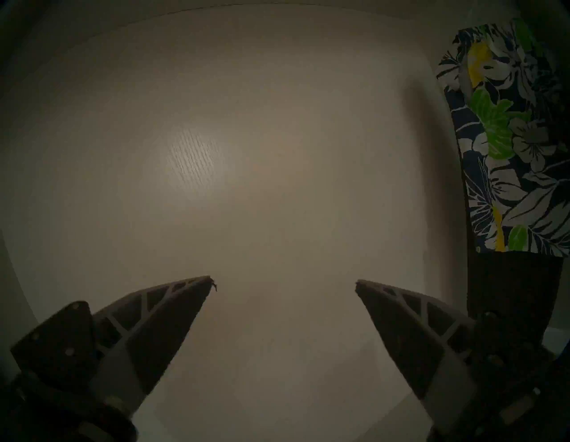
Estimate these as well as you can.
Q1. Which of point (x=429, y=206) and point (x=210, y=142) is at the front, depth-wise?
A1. Should be point (x=210, y=142).

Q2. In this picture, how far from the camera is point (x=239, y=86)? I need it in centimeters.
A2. Around 30.1 centimetres.

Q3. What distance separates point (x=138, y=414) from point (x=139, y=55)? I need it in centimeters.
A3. 53.2 centimetres

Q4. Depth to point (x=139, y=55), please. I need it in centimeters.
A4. Estimated at 24.8 centimetres.

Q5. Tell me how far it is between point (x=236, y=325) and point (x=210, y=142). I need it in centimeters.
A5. Approximately 26.7 centimetres.

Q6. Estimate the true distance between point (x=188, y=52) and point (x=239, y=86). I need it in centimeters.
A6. Estimated: 8.8 centimetres.

